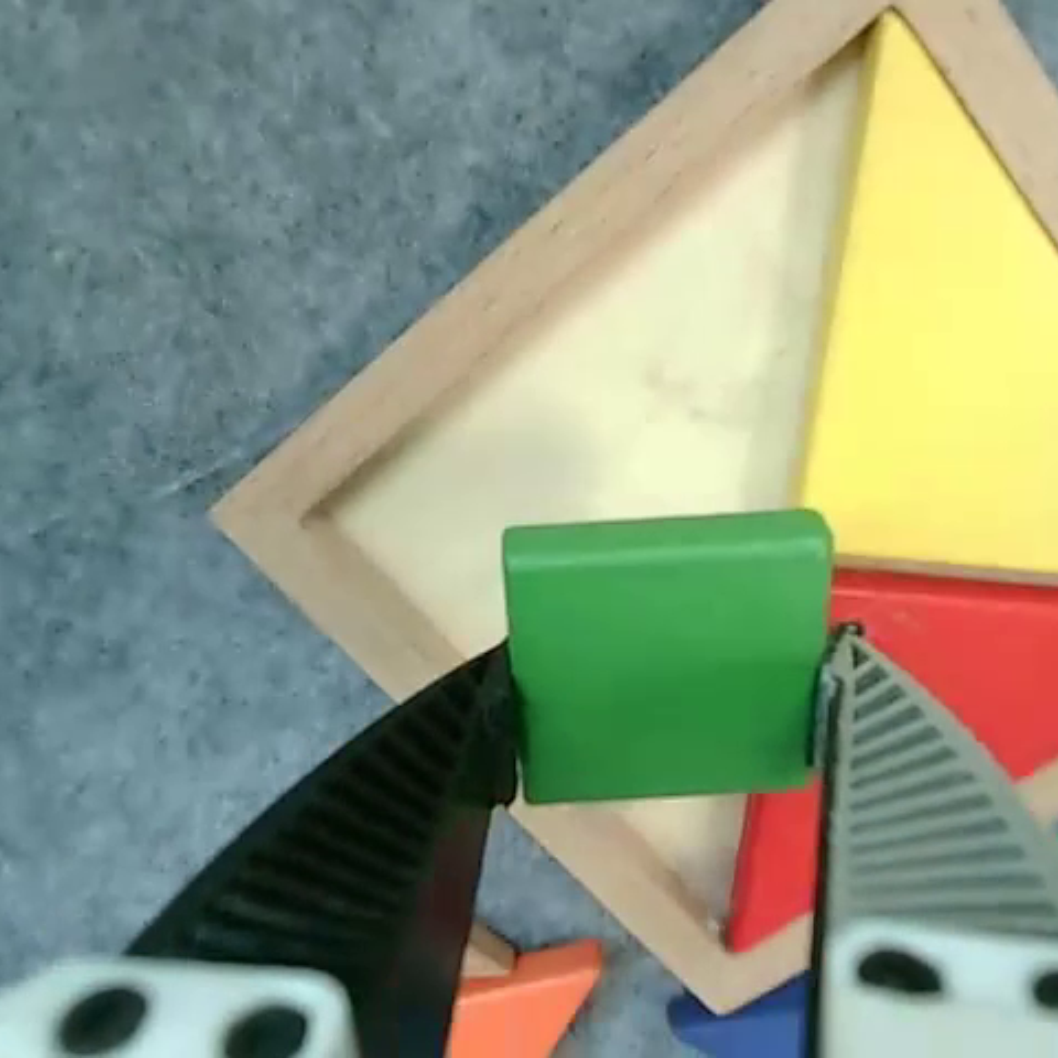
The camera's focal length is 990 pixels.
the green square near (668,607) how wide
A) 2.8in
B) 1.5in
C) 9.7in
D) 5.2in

B)

